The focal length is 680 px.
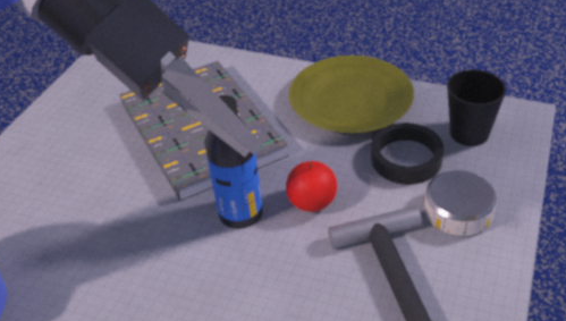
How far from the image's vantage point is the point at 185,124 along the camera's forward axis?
96.5 cm

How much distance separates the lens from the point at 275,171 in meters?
0.914

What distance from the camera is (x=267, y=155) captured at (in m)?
0.916

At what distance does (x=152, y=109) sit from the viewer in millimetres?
994

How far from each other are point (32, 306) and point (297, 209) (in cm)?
32.0

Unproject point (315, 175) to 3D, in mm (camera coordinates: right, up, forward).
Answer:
(40, -18, 822)

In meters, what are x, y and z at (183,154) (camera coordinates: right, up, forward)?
(-0.131, 0.008, 0.919)

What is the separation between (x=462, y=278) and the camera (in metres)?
0.766

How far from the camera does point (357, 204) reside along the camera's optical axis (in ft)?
2.822

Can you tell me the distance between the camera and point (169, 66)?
0.474 meters

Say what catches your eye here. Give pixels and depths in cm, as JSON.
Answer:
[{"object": "bottle", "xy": [234, 179], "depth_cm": 78.8}, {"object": "can", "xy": [459, 203], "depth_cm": 80.2}, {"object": "hammer", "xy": [407, 297], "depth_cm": 72.4}]

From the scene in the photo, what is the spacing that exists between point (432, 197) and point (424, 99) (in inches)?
9.34

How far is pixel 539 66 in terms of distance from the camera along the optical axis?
2.146 meters

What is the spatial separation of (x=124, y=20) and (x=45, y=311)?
0.426 metres
